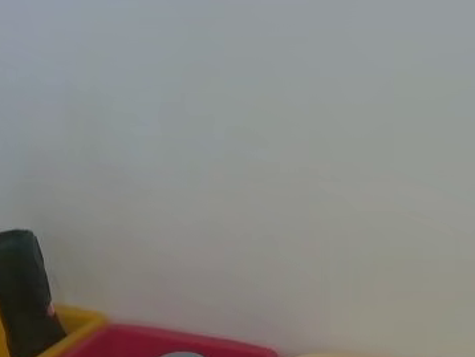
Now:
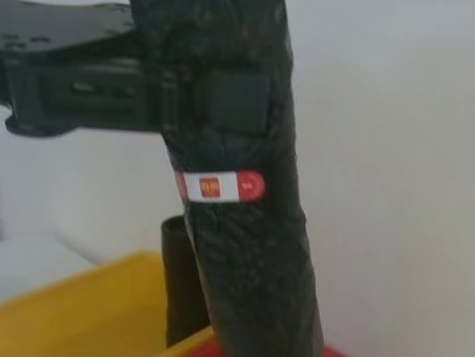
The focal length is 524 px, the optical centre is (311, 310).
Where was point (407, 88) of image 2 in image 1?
[195, 54]
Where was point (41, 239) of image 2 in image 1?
out of view
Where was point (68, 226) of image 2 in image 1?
out of view
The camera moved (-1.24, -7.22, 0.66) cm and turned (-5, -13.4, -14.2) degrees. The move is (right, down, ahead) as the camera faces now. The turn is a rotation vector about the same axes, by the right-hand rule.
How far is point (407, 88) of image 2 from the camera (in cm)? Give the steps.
Same point in image 1: (195, 54)
Lens distortion: small
Without the rotation = (195, 54) rotated by (5, 13.4, 14.2) degrees = (390, -9)
Disparity in y = -9 - 88 = -97 px
Pixels from centre = -9 - 310 = -319 px
Depth = (focal length · move down - pixels from centre · move ahead) / disparity = (524 · (-7.22) - (-319) · 0.66) / (-97) = (-3783.28 - (-210.54)) / (-97) = -3572.74 / (-97) = 36.8 cm
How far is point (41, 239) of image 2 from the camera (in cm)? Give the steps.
Same point in image 1: out of view, so can't triangulate
Estimated depth ≈ 73.4 cm
